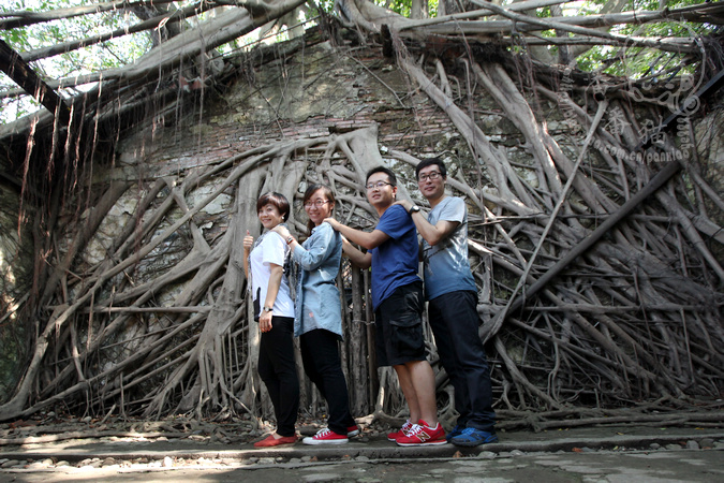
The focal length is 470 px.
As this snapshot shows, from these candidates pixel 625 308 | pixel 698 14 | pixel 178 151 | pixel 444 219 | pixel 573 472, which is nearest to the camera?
pixel 573 472

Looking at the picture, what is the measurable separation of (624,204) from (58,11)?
5.32 meters

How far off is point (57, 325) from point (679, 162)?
19.0 ft

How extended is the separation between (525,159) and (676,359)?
7.24ft

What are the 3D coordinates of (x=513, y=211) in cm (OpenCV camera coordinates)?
(138, -27, 426)

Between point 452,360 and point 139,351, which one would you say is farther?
point 139,351

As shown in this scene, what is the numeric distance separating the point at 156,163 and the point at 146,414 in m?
2.76

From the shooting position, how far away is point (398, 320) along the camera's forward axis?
246cm

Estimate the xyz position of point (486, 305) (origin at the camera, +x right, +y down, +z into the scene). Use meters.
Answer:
(1.02, 0.52, 3.82)

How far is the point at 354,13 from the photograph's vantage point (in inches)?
228

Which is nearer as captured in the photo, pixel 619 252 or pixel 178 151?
pixel 619 252

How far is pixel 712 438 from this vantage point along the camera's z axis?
2.22 m

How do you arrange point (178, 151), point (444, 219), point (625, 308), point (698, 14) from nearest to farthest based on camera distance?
point (444, 219)
point (625, 308)
point (698, 14)
point (178, 151)

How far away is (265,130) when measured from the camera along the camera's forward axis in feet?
17.3

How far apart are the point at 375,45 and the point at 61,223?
4.13 metres

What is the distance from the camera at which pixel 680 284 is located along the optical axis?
11.9 ft

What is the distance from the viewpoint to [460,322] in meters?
2.43

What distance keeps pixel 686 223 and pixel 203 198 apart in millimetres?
4490

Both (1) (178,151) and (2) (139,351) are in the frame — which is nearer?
(2) (139,351)

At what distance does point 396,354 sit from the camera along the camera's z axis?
2.44 metres

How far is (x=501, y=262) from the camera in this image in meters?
3.96

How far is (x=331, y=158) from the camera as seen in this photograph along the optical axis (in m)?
4.86

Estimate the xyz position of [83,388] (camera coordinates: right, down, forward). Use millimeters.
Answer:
(-2426, 1274, 4047)
